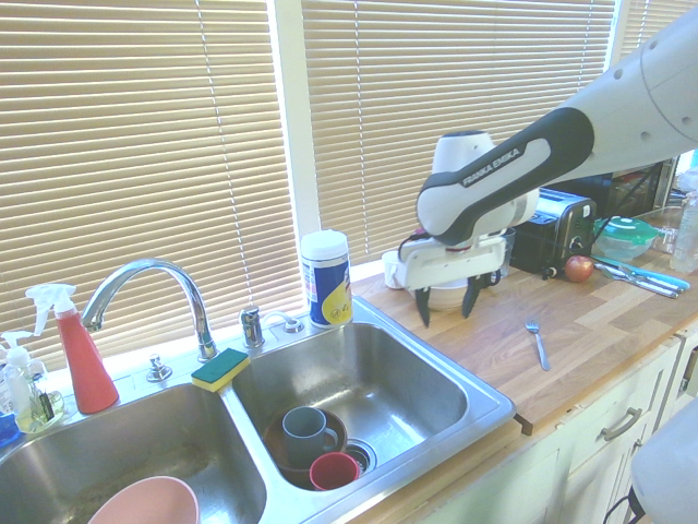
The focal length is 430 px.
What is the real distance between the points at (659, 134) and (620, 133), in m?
0.030
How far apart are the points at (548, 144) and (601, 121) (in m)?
0.048
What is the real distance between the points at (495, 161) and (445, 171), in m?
0.177
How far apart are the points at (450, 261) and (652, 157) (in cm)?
36.3
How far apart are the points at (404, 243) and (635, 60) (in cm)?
39.4
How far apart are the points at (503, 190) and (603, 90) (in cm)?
13.0
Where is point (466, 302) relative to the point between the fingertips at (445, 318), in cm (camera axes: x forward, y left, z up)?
-0.6, -3.8, 3.0
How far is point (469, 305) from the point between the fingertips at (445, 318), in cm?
5.1
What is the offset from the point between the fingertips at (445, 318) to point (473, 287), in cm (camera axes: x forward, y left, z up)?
-2.6, -4.7, 6.0
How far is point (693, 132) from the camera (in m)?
0.375
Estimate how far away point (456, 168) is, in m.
0.641
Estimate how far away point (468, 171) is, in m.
0.510
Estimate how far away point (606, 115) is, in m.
0.396
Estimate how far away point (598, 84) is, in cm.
40.8
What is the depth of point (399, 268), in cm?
72.9
